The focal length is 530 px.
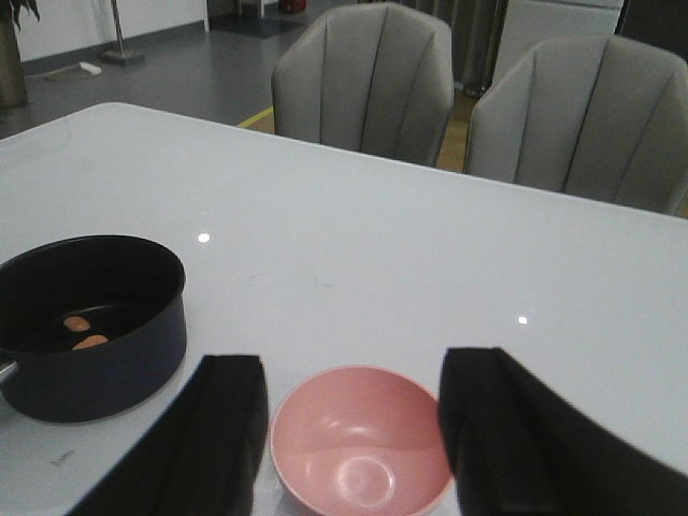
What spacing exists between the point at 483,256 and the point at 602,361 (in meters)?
0.204

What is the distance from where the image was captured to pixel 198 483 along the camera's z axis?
0.245 ft

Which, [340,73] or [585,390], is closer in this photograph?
[585,390]

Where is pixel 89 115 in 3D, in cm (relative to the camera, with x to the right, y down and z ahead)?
(-49.3, -25.5, 104.8)

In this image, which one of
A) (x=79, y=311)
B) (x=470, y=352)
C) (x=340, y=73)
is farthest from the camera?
(x=340, y=73)

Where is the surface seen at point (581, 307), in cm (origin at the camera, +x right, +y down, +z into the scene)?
(27.9, 7.2, 61.8)

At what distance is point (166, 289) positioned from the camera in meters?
0.556

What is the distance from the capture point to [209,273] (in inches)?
25.04

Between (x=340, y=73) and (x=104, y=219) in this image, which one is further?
(x=340, y=73)

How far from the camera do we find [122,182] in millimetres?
828

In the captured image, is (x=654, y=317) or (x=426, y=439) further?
(x=654, y=317)

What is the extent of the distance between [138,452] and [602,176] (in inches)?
52.03

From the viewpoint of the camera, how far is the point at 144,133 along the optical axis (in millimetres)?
993

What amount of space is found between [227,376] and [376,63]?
4.554 ft

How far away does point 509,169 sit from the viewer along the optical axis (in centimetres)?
128.1

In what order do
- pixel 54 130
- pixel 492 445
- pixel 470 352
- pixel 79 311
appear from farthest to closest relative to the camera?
1. pixel 54 130
2. pixel 79 311
3. pixel 470 352
4. pixel 492 445

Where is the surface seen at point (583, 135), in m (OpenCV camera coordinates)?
(0.563, -0.255, 1.239)

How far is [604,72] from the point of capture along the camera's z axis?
1.198 m

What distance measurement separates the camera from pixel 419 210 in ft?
2.627

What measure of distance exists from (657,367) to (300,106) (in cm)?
108.5

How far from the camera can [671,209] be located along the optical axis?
1112mm

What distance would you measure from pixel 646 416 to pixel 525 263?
9.72 inches

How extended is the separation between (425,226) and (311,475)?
0.444 metres
